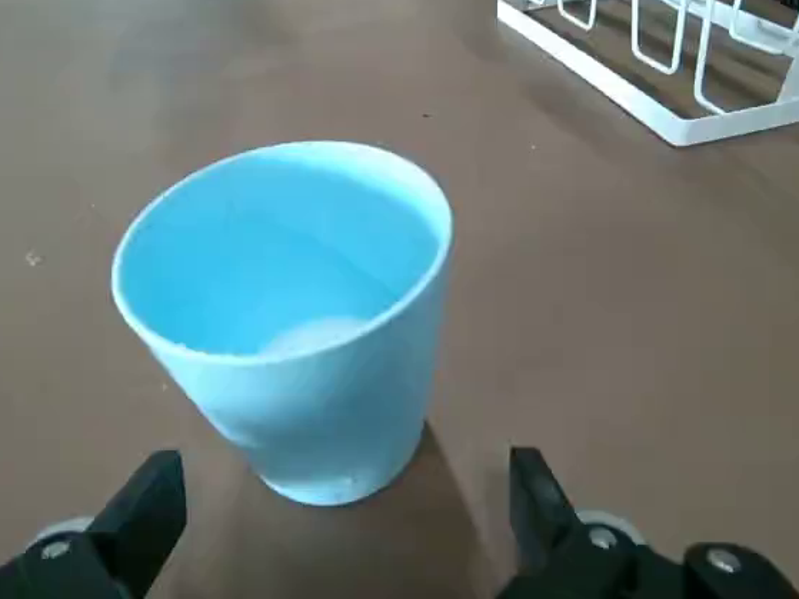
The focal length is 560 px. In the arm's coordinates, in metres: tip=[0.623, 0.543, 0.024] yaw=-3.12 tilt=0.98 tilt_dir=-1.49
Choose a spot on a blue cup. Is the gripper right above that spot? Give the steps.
Blue cup: pixel (338, 342)
Where the gripper would land: (359, 483)
Error right in the picture ≈ 0.007 m (as if seen from straight overhead; perspective puts the point's pixel left of the landing spot)
Error up in the picture ≈ -0.014 m (as if seen from straight overhead; perspective puts the point's pixel above the landing spot)
Picture right, in the arm's axes = (cos(yaw), sin(yaw)) = (cos(-3.12), sin(-3.12)) = (-1.000, -0.022)
Picture up, in the arm's axes = (-sin(yaw), cos(yaw)) = (0.022, -1.000)
Move = error right × picture right + error up × picture up = 0.007 × (-1.000, -0.022) + (-0.014) × (0.022, -1.000) = (-0.007, 0.014) m
New position = tip + move = (0.623, 0.543) + (-0.007, 0.014) = (0.616, 0.557) m
Distance to move = √((-0.007)² + 0.014²) = 0.016 m
Lined up (within 0.02 m)? 0.016 < 0.02, so yes
